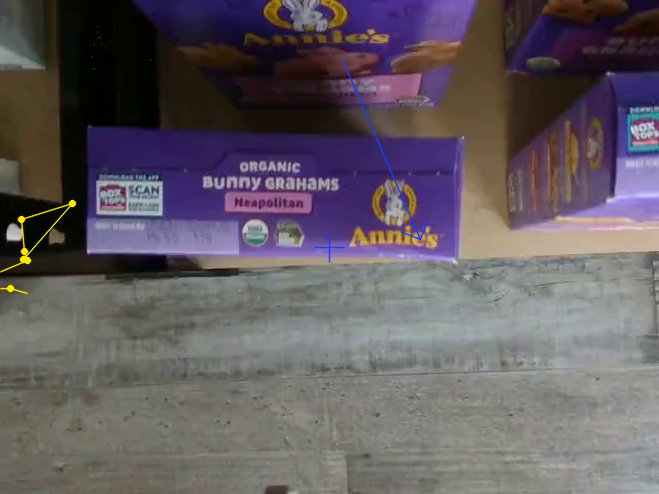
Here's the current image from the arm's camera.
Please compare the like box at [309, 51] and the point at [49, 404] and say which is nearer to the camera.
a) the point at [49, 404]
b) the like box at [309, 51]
b)
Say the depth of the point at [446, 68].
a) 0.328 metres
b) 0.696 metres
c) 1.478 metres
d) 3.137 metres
a)
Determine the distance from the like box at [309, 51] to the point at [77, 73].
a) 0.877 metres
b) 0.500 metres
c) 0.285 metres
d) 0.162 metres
d)
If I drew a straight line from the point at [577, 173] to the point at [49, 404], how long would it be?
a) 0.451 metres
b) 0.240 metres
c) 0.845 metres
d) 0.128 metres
a)
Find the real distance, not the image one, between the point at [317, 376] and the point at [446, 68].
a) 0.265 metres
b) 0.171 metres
a)
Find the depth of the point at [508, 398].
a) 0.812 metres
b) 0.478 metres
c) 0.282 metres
b)
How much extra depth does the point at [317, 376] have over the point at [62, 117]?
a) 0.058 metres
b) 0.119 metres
b)
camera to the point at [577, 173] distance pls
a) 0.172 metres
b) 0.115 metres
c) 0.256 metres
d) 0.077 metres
c)
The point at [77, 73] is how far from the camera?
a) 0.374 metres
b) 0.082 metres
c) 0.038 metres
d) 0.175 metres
a)
